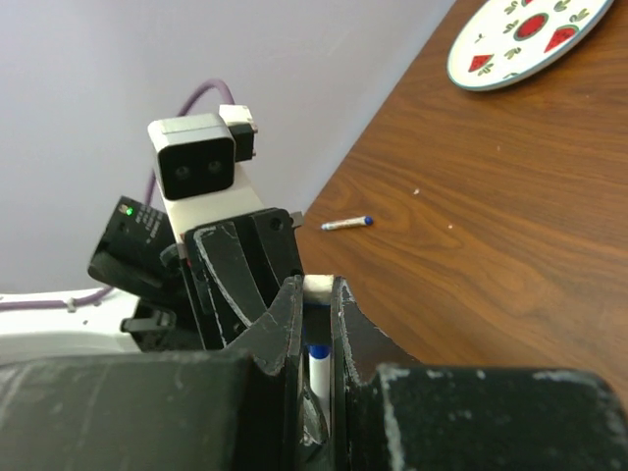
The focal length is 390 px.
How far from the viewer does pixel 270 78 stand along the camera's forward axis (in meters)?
0.616

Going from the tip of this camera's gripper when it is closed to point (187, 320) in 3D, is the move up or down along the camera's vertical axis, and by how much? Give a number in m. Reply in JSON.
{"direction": "down", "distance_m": 0.047}

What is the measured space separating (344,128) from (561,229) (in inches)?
17.47

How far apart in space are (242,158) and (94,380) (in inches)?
8.46

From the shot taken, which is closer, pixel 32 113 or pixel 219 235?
pixel 219 235

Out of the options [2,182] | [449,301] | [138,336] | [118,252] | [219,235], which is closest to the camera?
[219,235]

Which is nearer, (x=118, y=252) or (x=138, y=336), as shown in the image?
(x=118, y=252)

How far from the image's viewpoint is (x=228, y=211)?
23.3cm

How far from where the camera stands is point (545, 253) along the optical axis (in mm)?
331

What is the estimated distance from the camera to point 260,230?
0.721 ft

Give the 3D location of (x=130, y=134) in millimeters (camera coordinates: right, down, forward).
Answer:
(-285, -158, 568)

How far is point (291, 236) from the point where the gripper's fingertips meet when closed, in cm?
8.2

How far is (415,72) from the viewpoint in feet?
2.121

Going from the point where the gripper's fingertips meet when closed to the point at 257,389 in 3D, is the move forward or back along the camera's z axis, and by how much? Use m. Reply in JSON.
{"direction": "back", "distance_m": 0.106}

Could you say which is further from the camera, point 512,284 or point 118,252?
point 512,284

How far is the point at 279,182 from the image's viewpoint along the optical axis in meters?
0.683

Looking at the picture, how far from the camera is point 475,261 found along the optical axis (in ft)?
1.245

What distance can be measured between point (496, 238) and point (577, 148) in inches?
4.33

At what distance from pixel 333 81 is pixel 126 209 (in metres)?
0.486

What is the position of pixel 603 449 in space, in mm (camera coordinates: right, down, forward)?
(22, 16, 29)

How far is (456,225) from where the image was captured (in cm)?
42.0

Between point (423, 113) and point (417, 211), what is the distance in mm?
183

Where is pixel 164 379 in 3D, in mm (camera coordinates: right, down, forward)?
(-13, 12, 33)

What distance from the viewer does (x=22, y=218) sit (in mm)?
549

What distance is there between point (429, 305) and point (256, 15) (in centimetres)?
49.3

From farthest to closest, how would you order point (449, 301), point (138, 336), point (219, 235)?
point (449, 301) > point (138, 336) > point (219, 235)

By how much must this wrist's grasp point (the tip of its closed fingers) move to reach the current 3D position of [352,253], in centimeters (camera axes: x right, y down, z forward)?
(4.4, -0.1, 38.5)
